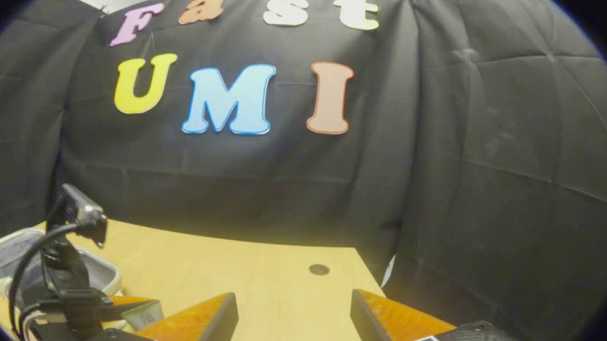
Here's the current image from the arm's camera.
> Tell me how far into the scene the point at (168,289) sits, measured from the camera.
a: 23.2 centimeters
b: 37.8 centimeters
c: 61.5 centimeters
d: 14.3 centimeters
b
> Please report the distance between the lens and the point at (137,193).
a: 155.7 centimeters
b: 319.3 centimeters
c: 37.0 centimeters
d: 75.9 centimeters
d
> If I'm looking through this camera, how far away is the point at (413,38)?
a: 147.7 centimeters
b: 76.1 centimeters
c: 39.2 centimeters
b
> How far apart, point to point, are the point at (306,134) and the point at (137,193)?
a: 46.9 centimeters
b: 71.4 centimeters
b
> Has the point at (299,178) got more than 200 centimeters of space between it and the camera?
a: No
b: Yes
a
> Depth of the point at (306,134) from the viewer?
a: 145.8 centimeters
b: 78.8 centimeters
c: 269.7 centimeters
b
